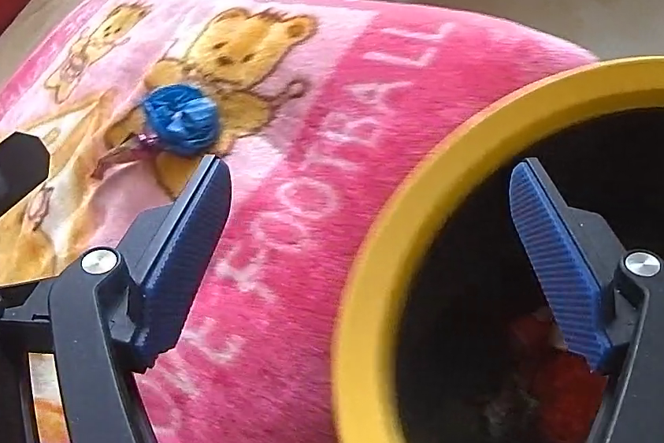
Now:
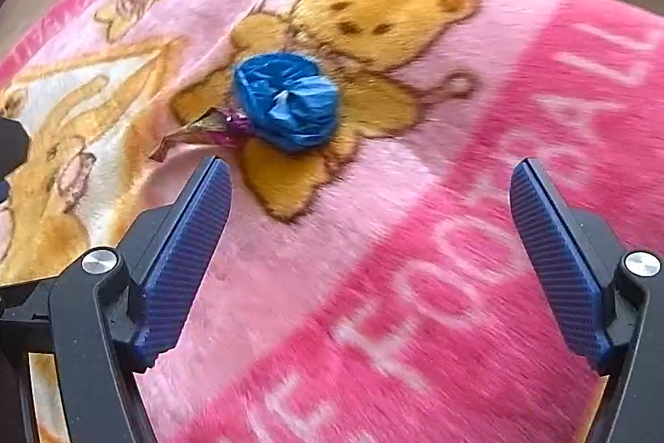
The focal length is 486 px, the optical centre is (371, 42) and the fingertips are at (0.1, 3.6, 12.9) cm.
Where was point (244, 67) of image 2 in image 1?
[150, 99]
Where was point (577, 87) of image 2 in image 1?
[378, 75]
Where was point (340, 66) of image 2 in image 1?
[219, 89]
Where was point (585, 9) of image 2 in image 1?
[393, 17]
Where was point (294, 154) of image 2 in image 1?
[190, 156]
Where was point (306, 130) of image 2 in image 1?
[194, 136]
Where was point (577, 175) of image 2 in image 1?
[372, 136]
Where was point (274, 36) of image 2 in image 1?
[174, 75]
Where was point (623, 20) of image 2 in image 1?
[422, 20]
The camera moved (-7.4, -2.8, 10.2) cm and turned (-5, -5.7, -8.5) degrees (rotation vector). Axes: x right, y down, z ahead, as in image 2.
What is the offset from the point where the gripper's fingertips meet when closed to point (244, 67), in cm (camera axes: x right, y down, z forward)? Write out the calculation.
In image 1: (150, 99)
Lens distortion: too large to triangulate
Depth ≈ 30.8 cm
Right of the camera ≈ -8.3 cm
Down from the camera ≈ 1.6 cm
From the fingertips = (right, down, depth) - fingertips = (-8.3, 1.6, 30.8) - (0.1, 3.6, 12.9) = (-8.4, -2.0, 17.9) cm
Between the fingers? no
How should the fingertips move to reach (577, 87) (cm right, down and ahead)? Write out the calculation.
In image 1: (378, 75)
Lens distortion: too large to triangulate
Depth ≈ 24.7 cm
Right of the camera ≈ 11.2 cm
Down from the camera ≈ 2.5 cm
From the fingertips = (right, down, depth) - fingertips = (11.2, 2.5, 24.7) - (0.1, 3.6, 12.9) = (11.1, -1.1, 11.8) cm
Between the fingers? no
